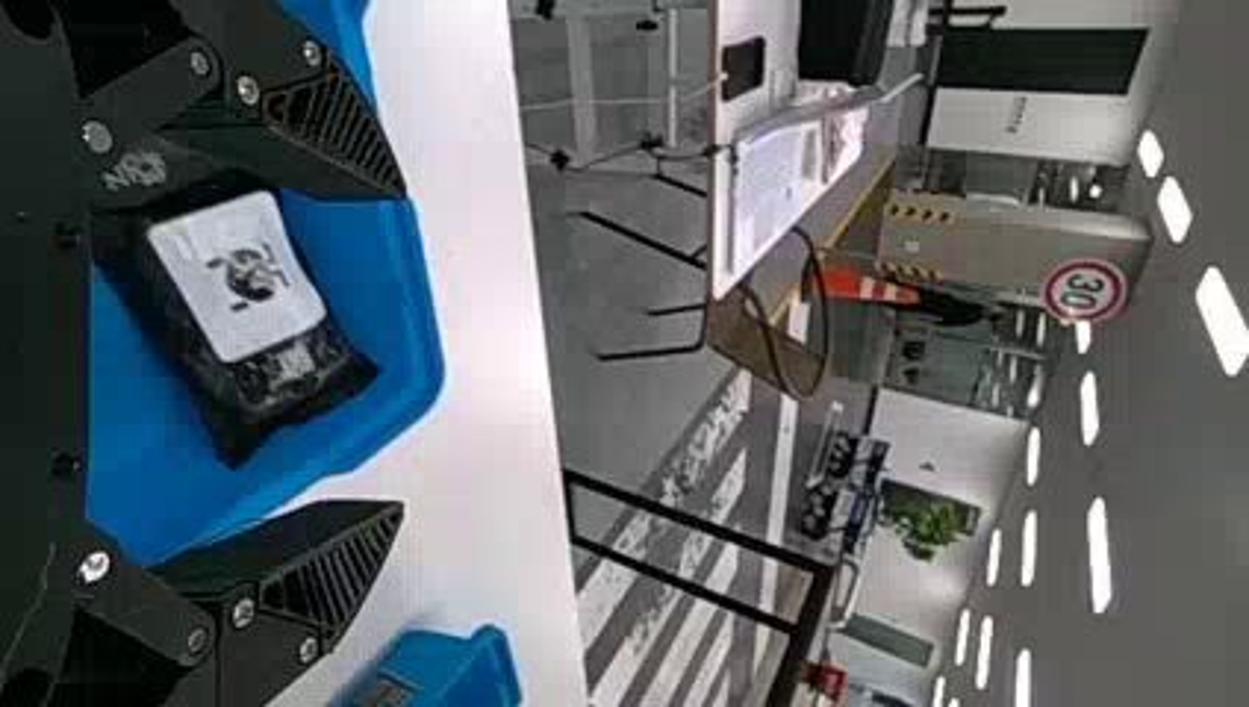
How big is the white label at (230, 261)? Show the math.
Real span ≈ 6.5 cm
Endpoints: (207, 211), (271, 347)
Span in the image = sqrt((271 - 207)^2 + (347 - 211)^2) = 150 px
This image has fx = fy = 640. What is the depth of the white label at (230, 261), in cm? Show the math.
Distance from the camera = focal length * real span / span in the image = 640 * 6.5 / 150 = 27.7 cm
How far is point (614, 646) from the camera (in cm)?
309.3
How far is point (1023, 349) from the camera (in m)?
9.64
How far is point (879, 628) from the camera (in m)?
8.43
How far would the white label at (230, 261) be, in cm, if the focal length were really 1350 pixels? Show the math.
Distance from the camera = focal length * real span / span in the image = 1350 * 6.5 / 150 = 58.5 cm
